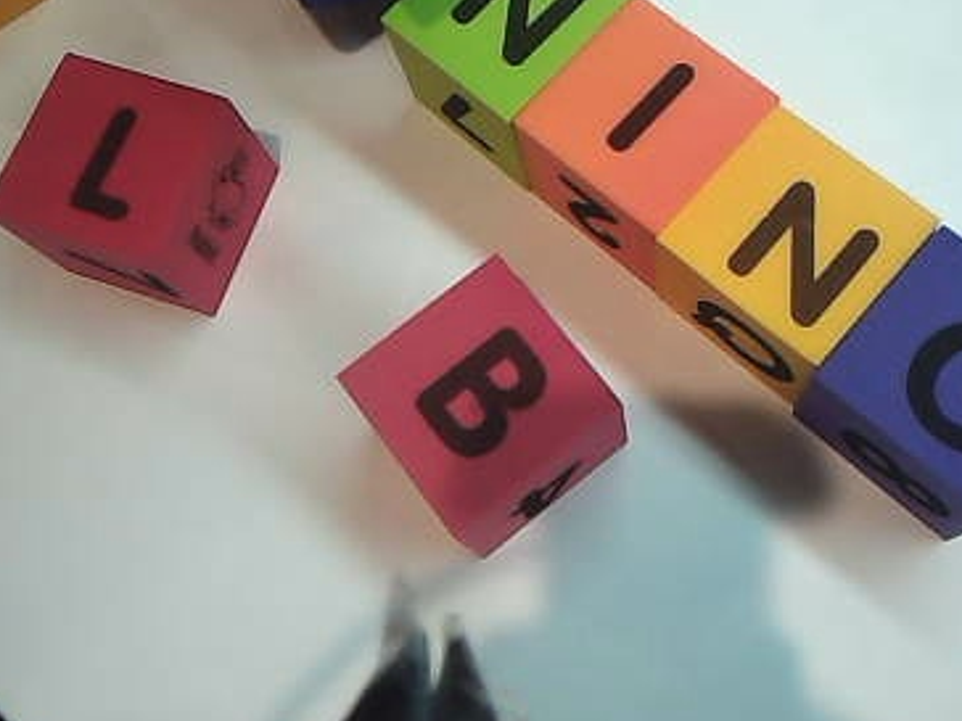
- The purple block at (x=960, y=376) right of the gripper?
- yes
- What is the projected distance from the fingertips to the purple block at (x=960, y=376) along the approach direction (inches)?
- 6.3 inches
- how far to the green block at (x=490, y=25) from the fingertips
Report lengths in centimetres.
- 24.8 centimetres
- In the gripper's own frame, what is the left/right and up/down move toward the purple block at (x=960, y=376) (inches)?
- right by 4.1 inches, down by 4.0 inches
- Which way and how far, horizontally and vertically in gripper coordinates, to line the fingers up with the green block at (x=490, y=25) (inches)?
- left by 0.4 inches, down by 1.9 inches
